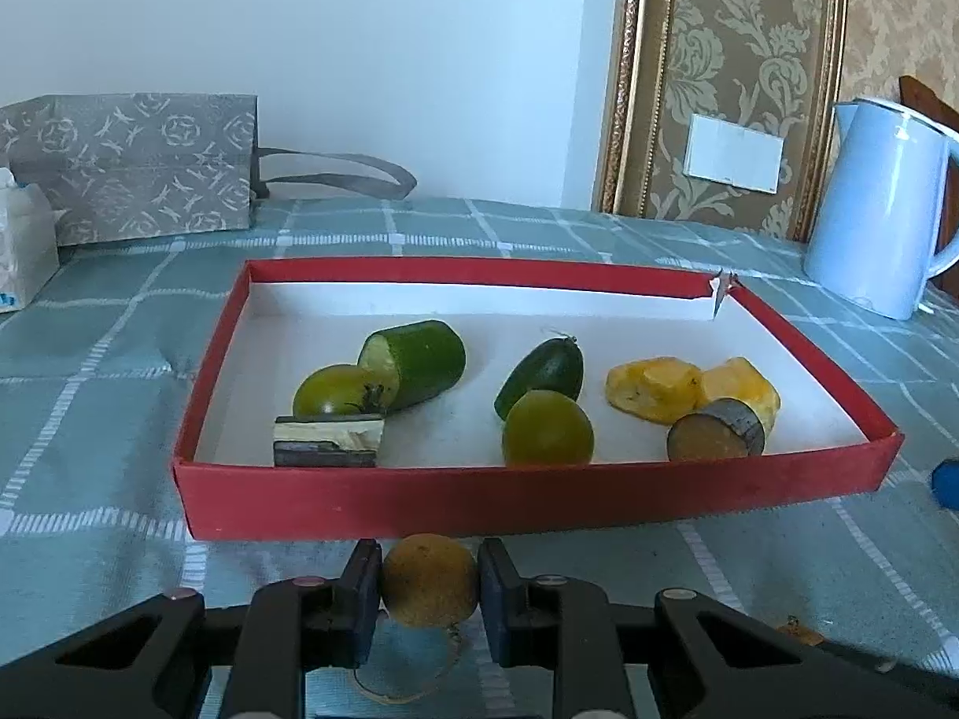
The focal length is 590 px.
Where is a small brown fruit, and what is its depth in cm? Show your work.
Position in the image: (429, 580)
Opposite edges: (428, 627), (430, 534)
Apparent size = √((430 - 428)² + (627 - 534)²) = 93 px
Physical size ≈ 2.2 cm
Distance = focal length × physical size / apparent size = 590 × 2.2 / 93 = 14.0 cm
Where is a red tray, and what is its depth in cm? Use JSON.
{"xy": [513, 499], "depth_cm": 18.9}
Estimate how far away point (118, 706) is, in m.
0.060
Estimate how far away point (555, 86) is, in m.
0.713
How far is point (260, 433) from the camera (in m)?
0.237
